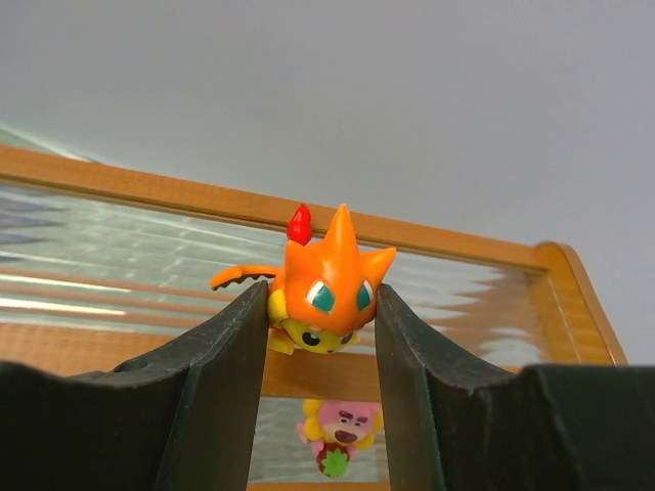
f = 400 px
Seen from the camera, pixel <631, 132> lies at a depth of 0.302 meters.
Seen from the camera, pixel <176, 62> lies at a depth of 0.369 meters.
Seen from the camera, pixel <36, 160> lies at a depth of 0.183 meters.
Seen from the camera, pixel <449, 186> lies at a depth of 0.389 meters.
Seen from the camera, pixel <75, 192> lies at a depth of 0.183 meters.
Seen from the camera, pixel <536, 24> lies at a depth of 0.267 meters.
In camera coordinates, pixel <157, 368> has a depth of 0.073 meters.
